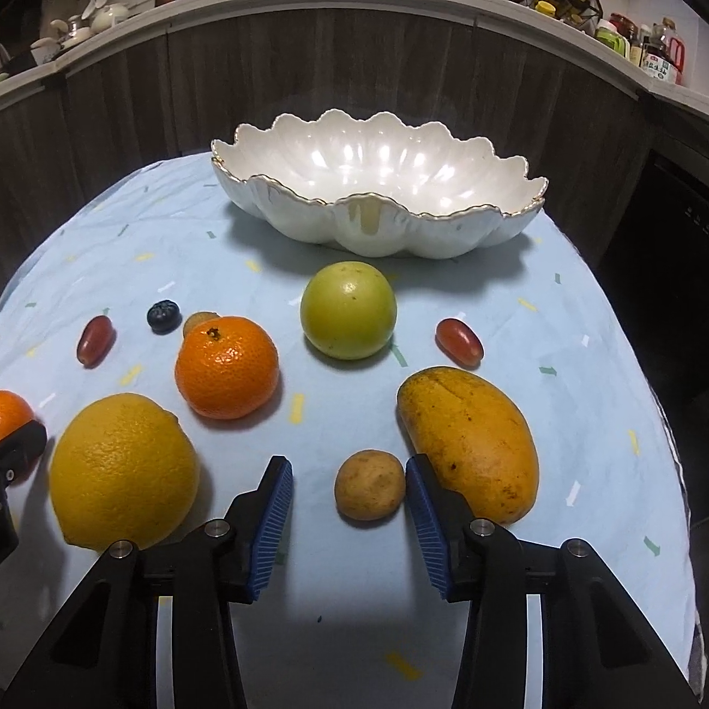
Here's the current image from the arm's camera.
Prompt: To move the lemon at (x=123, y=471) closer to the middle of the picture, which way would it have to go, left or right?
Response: right

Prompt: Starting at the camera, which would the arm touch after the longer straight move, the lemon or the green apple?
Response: the green apple

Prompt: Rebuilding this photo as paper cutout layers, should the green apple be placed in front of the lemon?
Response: no

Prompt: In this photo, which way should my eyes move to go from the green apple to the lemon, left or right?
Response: left

